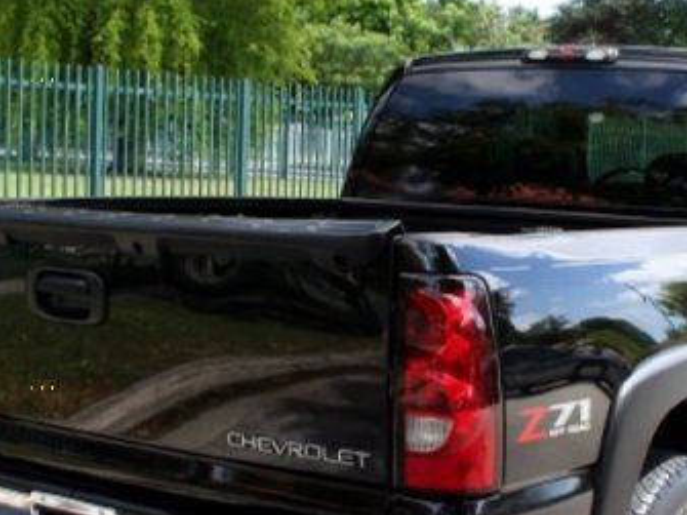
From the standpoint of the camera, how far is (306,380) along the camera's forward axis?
2815 millimetres

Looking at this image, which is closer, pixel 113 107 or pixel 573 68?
pixel 573 68

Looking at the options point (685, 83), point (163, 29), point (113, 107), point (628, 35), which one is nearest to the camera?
point (685, 83)

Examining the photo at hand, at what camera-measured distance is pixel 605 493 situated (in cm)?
301

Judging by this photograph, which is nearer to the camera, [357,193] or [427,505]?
[427,505]

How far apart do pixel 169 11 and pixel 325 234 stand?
3327 centimetres

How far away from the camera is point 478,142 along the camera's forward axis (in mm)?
4849

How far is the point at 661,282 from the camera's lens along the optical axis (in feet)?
10.9

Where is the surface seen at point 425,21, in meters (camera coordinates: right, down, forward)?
(4.65, -13.26, 75.01)

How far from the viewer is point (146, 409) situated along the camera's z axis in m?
3.08

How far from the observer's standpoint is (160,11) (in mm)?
35069

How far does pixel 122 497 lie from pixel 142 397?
0.24 metres

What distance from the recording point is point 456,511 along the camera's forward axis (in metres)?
2.70

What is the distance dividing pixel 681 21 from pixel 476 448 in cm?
4049

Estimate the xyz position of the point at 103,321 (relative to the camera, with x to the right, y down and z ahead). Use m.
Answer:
(-0.56, 0.15, 3.14)

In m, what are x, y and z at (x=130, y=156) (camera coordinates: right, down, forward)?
(-2.07, -0.98, 13.19)

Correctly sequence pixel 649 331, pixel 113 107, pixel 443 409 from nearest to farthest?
pixel 443 409, pixel 649 331, pixel 113 107

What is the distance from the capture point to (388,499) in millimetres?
2734

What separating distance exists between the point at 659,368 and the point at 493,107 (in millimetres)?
1837

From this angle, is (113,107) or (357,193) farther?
(113,107)

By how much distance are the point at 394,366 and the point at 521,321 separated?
30cm

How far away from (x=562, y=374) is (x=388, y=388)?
431 mm

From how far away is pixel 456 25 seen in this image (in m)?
77.7
